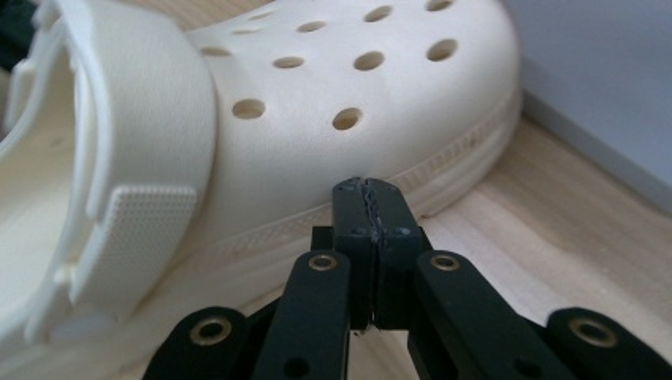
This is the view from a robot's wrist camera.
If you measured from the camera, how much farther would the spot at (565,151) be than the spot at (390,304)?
The gap is 0.071 m.

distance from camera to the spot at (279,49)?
It's about 0.106 m away.

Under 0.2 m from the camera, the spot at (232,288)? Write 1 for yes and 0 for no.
1

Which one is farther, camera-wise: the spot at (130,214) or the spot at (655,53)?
That would be the spot at (655,53).

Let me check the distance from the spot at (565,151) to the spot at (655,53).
About 0.059 m.

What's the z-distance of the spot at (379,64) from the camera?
I'd say 0.109 m.

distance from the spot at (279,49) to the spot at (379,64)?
Straight line: 0.031 m.

